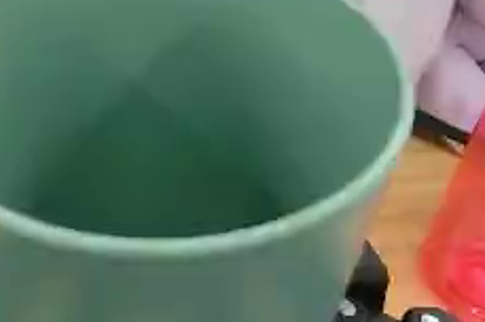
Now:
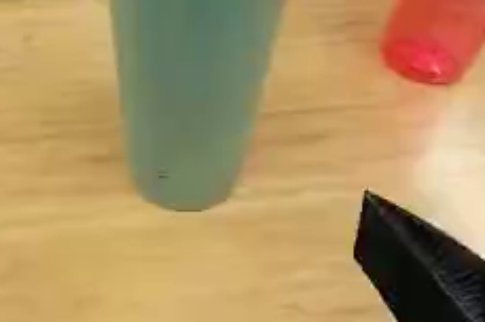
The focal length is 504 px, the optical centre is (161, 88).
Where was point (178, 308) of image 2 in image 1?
out of view
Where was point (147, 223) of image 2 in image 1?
out of view
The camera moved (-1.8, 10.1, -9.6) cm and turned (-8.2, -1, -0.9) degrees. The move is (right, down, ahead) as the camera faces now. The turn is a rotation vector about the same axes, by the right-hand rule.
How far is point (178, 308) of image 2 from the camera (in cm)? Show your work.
Same point in image 1: out of view, so can't triangulate
Depth: about 25.9 cm
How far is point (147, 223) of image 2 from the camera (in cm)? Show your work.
Same point in image 1: out of view, so can't triangulate
Depth: about 29.6 cm
